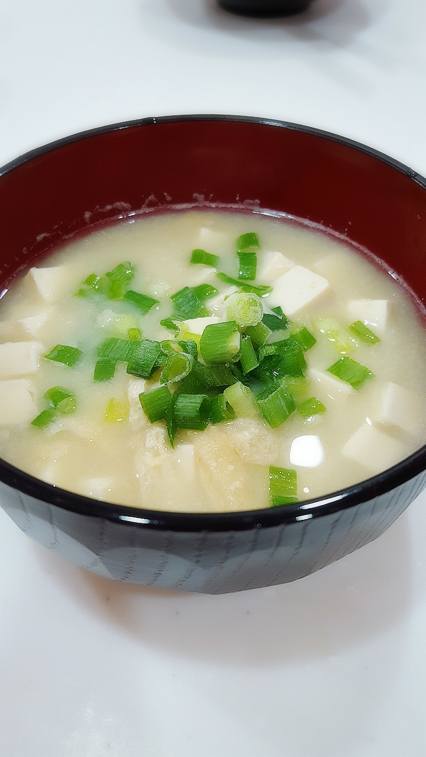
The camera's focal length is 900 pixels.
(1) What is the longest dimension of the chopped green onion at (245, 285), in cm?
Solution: I'd put the chopped green onion at (245, 285) at 1.4 centimeters.
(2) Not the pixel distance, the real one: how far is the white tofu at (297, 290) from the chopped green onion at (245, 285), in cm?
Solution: Approximately 1.3 centimeters.
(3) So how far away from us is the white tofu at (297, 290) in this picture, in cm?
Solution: Roughly 21.6 centimeters.
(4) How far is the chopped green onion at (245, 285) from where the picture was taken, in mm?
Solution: The chopped green onion at (245, 285) sits about 220 millimeters away.
